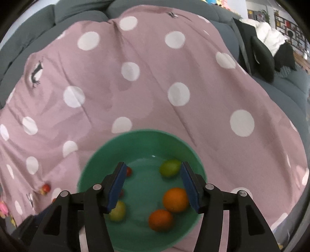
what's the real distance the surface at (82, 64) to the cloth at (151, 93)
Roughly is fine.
The distance is about 9 in.
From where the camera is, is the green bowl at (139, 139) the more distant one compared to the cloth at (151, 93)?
No
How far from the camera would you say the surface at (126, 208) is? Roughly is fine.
Roughly 8 in.
